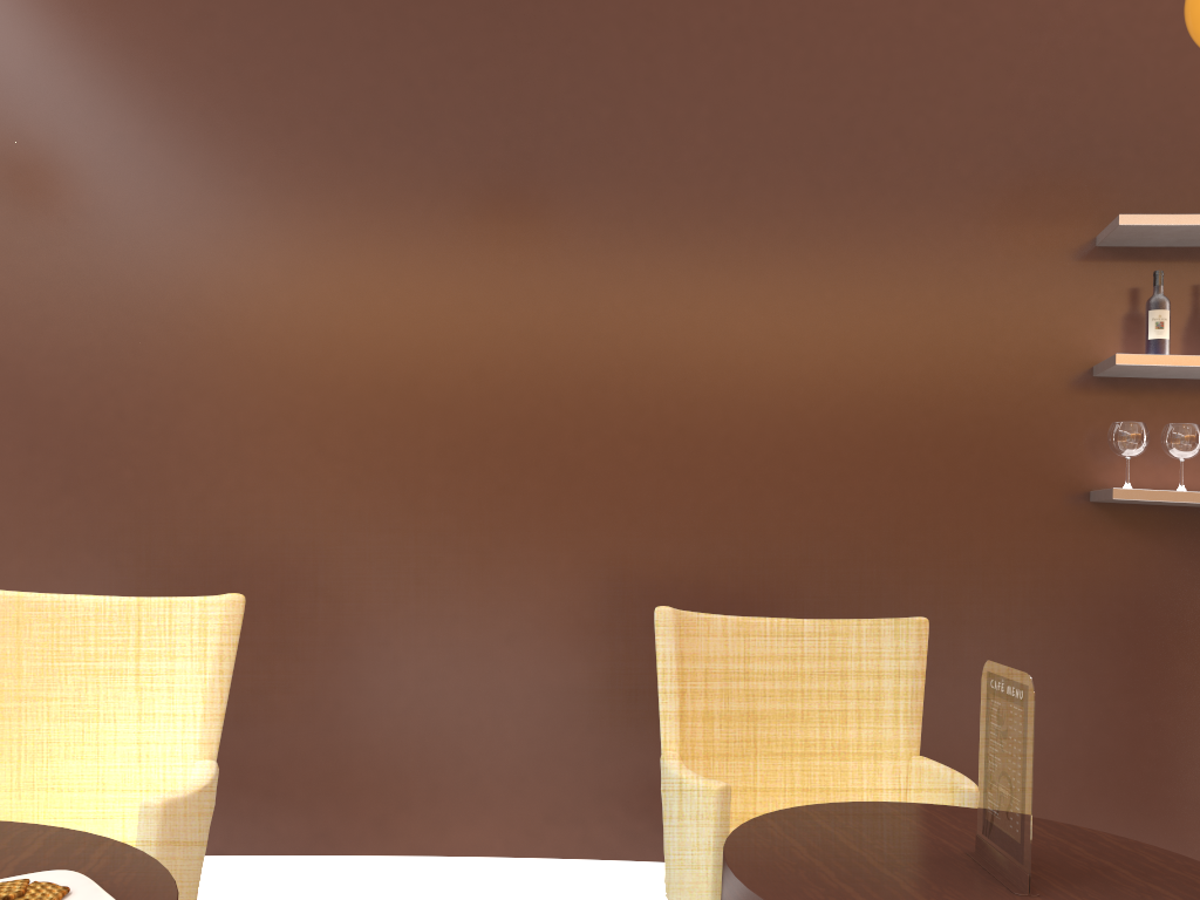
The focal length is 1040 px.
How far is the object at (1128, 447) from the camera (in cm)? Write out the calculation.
Edge pixels: (1128, 420), (1128, 489)
True size ≈ 21.9 cm
Apparent size = 489 - 420 = 69 px
Depth = focal length * true size / apparent size = 1040 * 21.9 / 69 = 330.1 cm
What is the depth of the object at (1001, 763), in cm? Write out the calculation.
Edge pixels: (1008, 666), (1002, 882)
True size ≈ 35.6 cm
Apparent size = sqrt((1008 - 1002)^2 + (882 - 666)^2) = 216 px
Depth = focal length * true size / apparent size = 1040 * 35.6 / 216 = 171.4 cm
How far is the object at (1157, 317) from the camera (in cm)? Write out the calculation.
Edge pixels: (1157, 270), (1157, 354)
True size ≈ 27.2 cm
Apparent size = 354 - 270 = 84 px
Depth = focal length * true size / apparent size = 1040 * 27.2 / 84 = 336.8 cm
